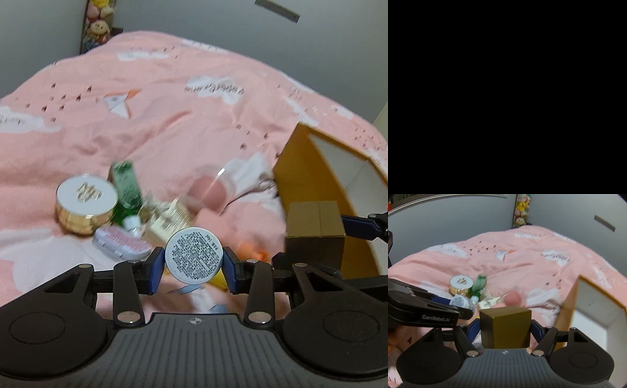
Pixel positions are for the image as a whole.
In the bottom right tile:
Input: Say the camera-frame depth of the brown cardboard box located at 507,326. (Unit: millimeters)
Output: roughly 114mm
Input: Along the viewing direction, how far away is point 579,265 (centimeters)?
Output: roughly 47.3cm
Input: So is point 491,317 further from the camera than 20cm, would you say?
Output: no
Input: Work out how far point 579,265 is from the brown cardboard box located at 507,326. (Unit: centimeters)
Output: roughly 55.2cm
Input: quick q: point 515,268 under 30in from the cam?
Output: yes
